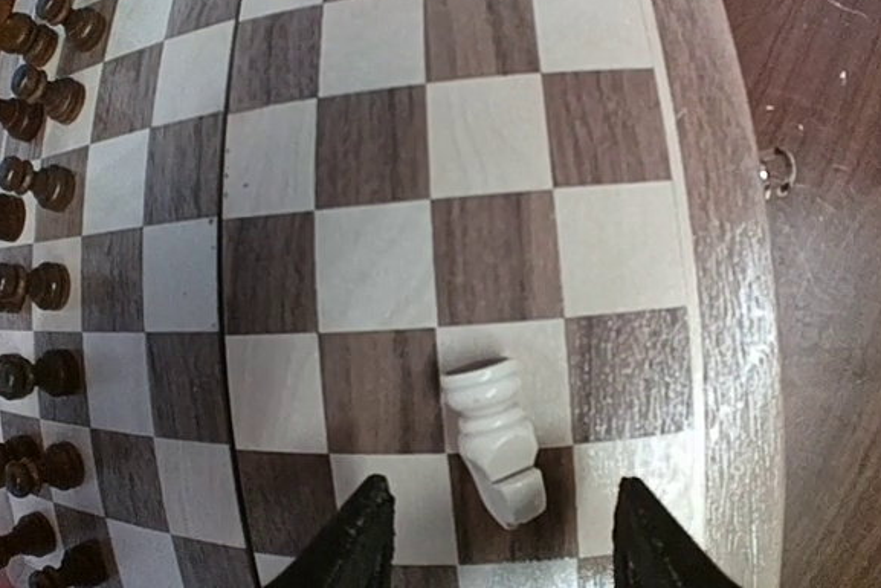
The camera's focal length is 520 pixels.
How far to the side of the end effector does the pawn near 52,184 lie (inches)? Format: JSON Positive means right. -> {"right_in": -5.7}
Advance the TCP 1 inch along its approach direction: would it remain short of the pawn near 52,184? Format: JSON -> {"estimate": true}
